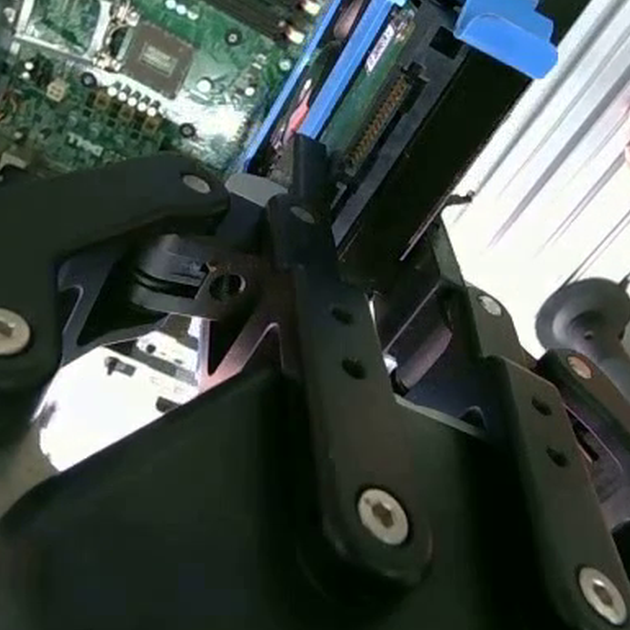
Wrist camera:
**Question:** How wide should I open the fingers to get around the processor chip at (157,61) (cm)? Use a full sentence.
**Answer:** The processor chip at (157,61) measures 4.1 centimeters across.

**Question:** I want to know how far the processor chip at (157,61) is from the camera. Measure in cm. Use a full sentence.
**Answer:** The processor chip at (157,61) appears at a camera distance of 43.7 centimeters.

